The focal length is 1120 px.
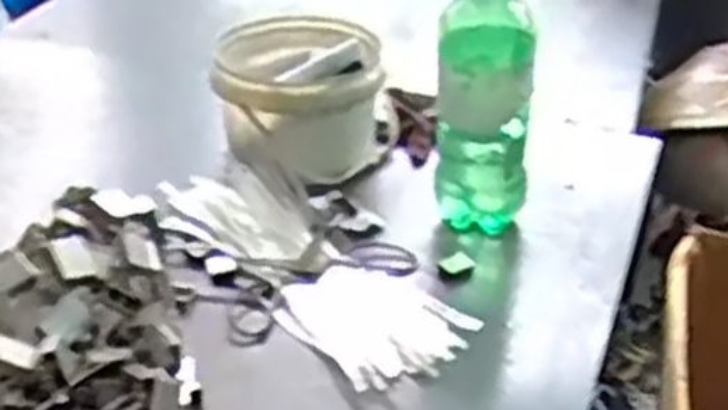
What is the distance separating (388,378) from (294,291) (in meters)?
0.173

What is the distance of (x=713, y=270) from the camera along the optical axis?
3.953ft

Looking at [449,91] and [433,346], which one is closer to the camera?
[433,346]

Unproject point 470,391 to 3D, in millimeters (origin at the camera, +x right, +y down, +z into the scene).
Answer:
(97, 170, 1018)

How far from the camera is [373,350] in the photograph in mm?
1053

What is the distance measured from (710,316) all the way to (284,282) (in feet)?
1.607

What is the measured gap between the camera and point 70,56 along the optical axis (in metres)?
1.909

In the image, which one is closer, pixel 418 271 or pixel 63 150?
pixel 418 271

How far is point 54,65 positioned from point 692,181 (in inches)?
42.68

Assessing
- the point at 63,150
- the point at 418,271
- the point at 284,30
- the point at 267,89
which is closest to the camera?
the point at 418,271

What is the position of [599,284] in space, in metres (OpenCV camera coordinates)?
(0.257, 0.087, 1.211)

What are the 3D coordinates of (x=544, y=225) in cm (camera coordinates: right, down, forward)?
(20.1, 2.3, 123.4)

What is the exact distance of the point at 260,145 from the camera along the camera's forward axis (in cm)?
134.1

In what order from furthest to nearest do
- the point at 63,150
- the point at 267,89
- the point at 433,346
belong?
the point at 63,150, the point at 267,89, the point at 433,346

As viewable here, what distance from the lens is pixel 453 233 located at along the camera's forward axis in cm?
125.2

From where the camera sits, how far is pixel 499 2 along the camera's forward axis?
118.6cm

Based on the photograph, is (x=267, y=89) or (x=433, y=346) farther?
(x=267, y=89)

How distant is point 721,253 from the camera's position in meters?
1.184

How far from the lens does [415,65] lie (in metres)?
1.677

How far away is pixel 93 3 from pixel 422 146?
1.677m

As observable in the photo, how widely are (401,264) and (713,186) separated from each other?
0.814m

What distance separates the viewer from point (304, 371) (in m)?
1.042

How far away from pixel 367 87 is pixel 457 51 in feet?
0.621
